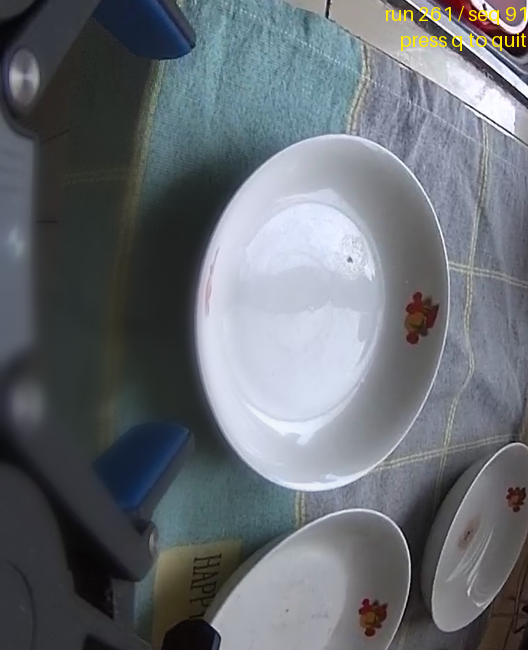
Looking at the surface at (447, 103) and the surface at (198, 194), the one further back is the surface at (447, 103).
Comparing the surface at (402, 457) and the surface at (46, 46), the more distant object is the surface at (402, 457).
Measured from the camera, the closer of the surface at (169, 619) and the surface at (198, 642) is the surface at (198, 642).
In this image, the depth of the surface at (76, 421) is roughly 244 mm.
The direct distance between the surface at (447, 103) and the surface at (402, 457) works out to 256 mm.
